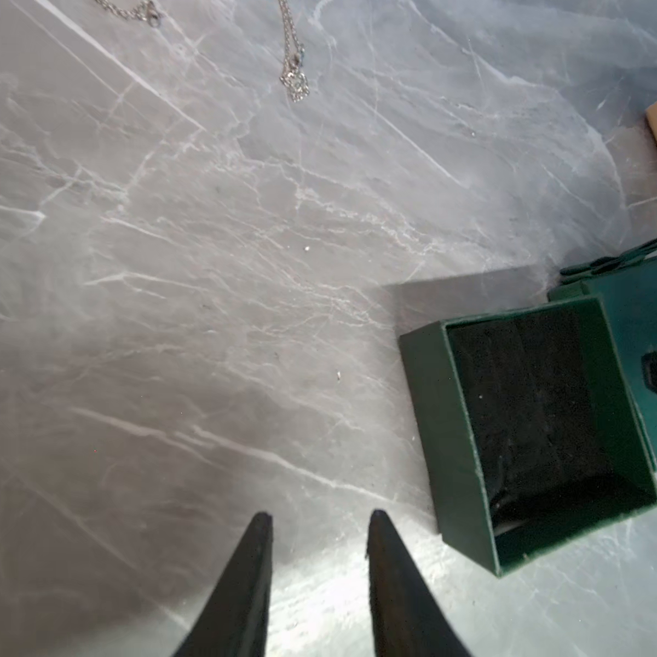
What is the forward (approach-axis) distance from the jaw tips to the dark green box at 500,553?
Around 0.019 meters to go.

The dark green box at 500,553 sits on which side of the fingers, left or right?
Pretty sure it's right.

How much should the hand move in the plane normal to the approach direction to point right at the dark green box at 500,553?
The gripper should go 0.062 meters to the right and 0.038 meters down.

